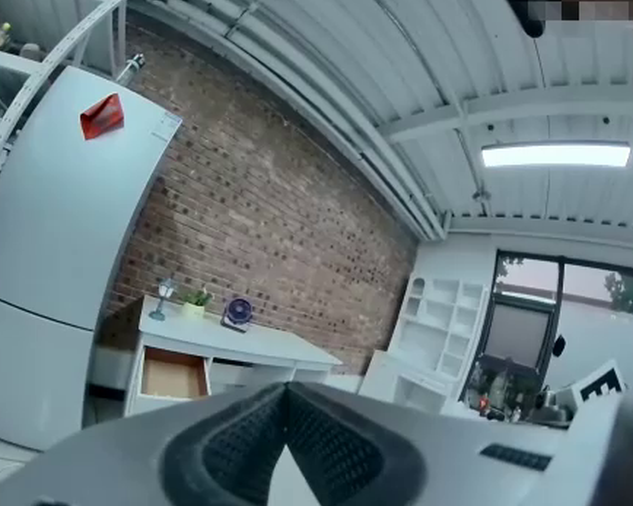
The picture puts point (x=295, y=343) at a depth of 149 cm.
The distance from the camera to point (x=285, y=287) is 177 cm.
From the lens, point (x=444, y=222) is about 317 cm away.
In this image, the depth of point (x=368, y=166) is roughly 221 cm.
